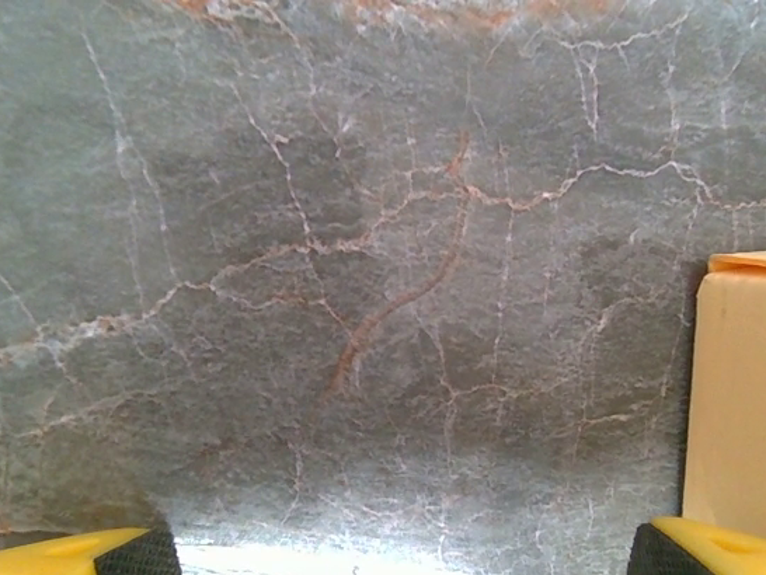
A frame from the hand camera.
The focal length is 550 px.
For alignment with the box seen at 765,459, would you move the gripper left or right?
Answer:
right
